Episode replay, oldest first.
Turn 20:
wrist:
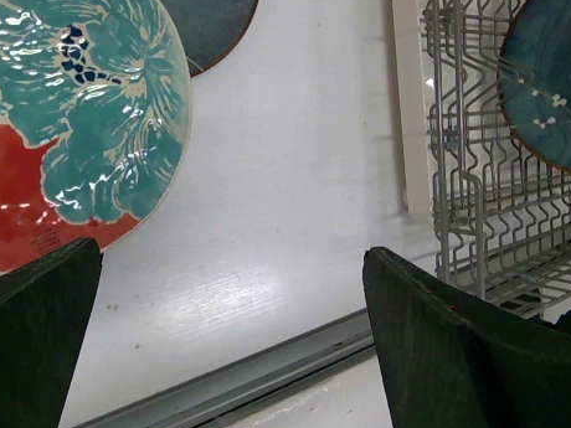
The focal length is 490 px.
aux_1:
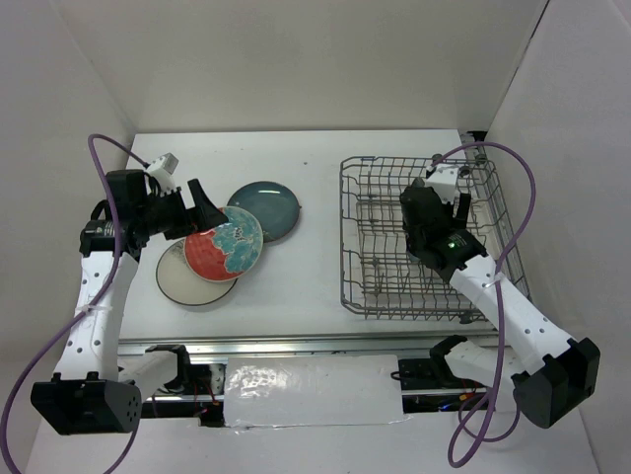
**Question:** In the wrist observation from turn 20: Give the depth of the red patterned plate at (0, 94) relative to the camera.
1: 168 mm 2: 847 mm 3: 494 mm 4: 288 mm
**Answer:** 4

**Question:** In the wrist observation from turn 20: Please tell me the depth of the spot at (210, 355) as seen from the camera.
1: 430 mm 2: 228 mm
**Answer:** 1

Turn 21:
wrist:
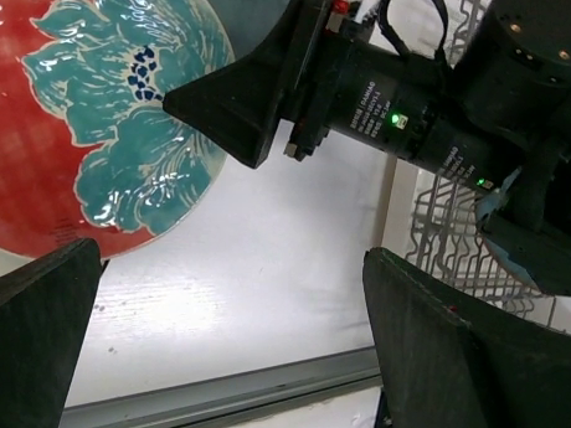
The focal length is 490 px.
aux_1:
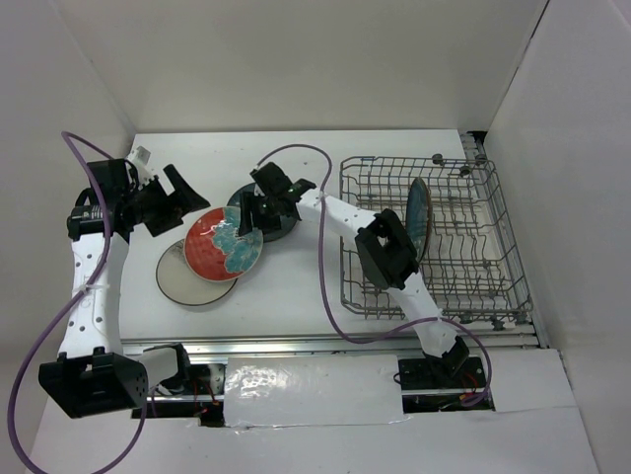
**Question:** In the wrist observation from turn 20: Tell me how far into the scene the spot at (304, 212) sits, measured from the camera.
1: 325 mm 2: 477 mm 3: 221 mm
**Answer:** 2

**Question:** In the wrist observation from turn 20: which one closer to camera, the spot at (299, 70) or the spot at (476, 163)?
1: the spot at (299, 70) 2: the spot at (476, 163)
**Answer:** 1

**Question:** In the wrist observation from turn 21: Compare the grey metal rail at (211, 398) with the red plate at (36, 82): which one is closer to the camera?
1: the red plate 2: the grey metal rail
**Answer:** 1

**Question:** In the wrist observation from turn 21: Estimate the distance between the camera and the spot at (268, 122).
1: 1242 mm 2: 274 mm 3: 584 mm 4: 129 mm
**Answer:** 2

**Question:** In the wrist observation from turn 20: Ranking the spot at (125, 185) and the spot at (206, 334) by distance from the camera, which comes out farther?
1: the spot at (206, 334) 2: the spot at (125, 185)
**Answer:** 1

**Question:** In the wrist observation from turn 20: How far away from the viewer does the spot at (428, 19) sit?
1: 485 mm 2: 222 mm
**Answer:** 1

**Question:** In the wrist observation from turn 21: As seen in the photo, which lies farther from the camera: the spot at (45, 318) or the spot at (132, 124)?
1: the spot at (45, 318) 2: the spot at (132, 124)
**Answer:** 2

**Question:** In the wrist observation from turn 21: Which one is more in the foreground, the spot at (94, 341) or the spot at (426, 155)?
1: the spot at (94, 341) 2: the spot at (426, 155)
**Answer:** 2

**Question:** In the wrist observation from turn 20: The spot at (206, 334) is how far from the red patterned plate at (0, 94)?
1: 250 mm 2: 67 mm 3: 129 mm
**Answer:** 1

